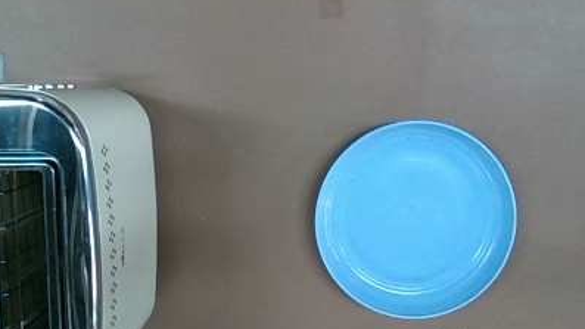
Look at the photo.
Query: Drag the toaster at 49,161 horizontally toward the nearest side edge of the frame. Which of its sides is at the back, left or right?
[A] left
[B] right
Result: [B]
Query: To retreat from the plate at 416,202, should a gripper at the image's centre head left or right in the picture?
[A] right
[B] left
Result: [B]
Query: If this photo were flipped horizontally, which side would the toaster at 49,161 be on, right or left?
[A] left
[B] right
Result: [B]
